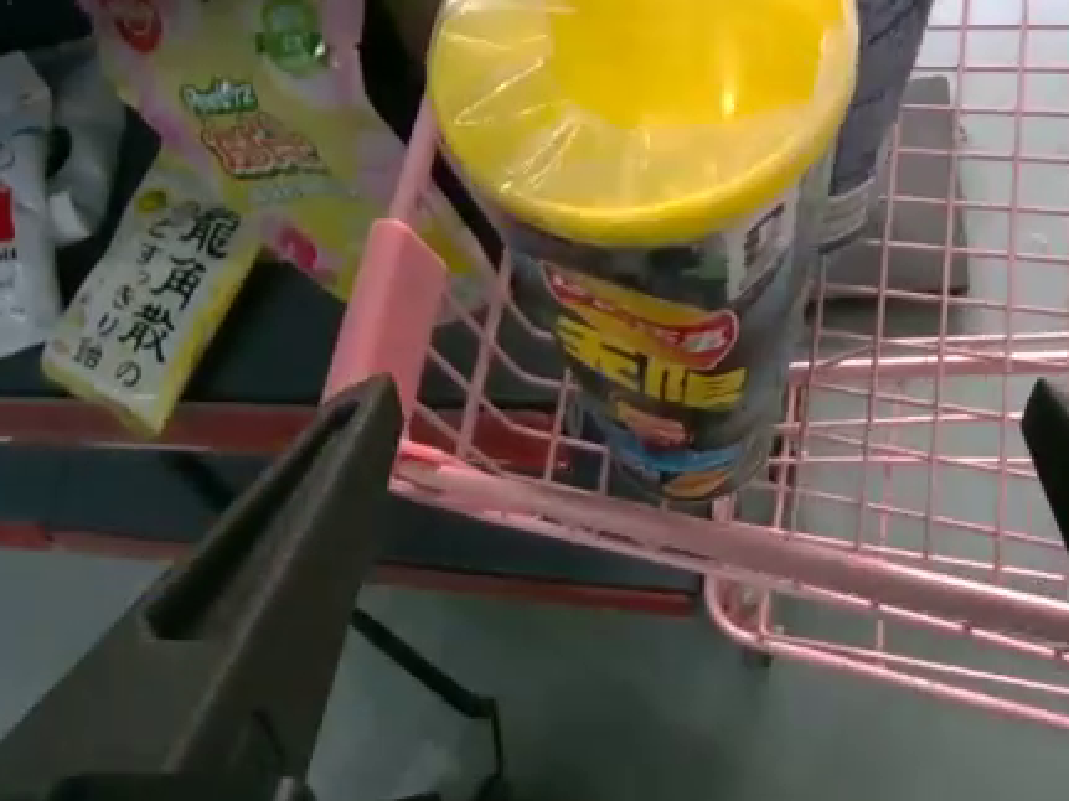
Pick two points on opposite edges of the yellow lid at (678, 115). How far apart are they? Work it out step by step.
Physical size: about 6.4 cm
Opposite edges: (437, 115), (842, 115)
Size in pixels = 842 - 437 = 405 px
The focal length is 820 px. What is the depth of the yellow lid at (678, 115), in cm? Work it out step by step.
Distance from the camera = focal length * physical size / size in pixels = 820 * 6.4 / 405 = 13.0 cm
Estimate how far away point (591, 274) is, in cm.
14.5
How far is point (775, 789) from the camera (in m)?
0.846
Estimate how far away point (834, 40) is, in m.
0.121
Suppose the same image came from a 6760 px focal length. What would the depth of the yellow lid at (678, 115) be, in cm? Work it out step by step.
Distance from the camera = focal length * physical size / size in pixels = 6760 * 6.4 / 405 = 106.8 cm
